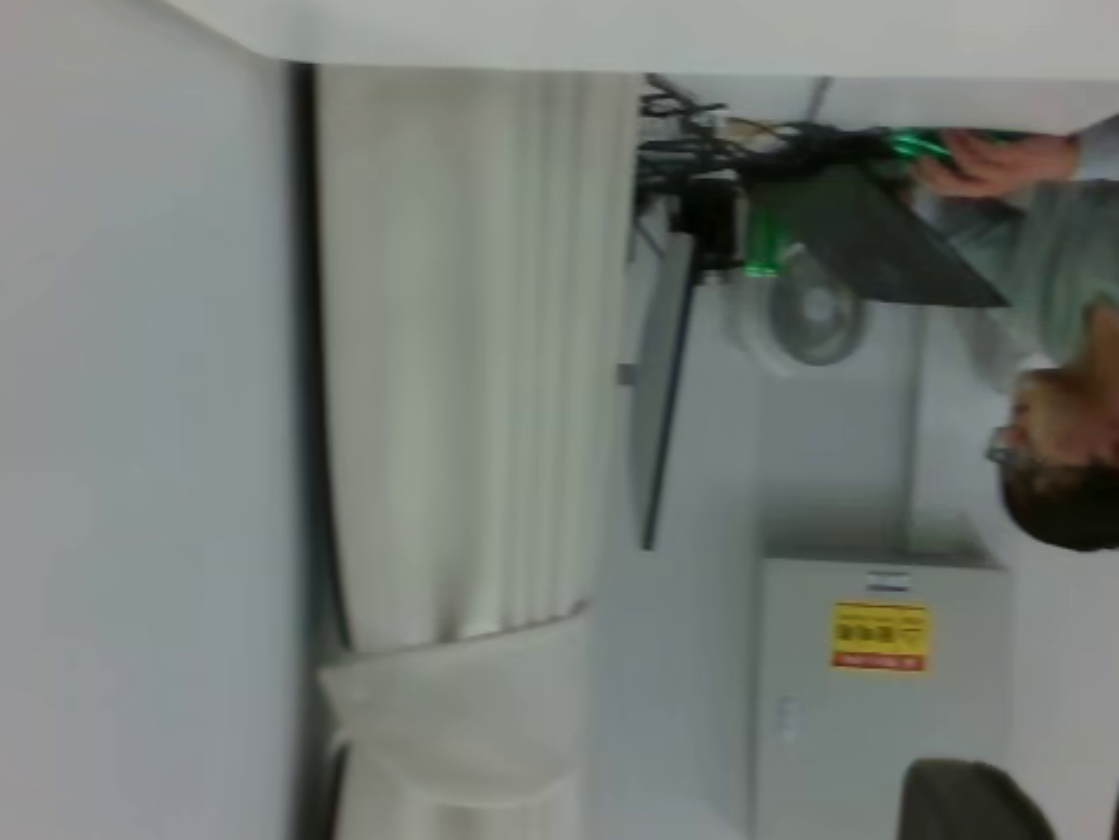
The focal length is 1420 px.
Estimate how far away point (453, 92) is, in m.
0.781
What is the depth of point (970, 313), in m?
3.445
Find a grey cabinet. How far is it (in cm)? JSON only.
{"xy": [878, 709], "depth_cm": 355.7}
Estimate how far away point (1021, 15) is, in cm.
55.9
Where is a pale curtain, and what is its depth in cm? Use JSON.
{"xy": [460, 512], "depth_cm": 83.7}
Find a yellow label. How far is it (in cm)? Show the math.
Position in the image: (880, 637)
Opposite edges: (829, 637), (930, 637)
Size in pixels = 930 - 829 = 101 px
True size ≈ 24.1 cm
Depth = focal length · true size / size in pixels = 1420 · 24.1 / 101 = 338.8 cm
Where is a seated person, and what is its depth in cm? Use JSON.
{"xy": [1103, 369], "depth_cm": 213.0}
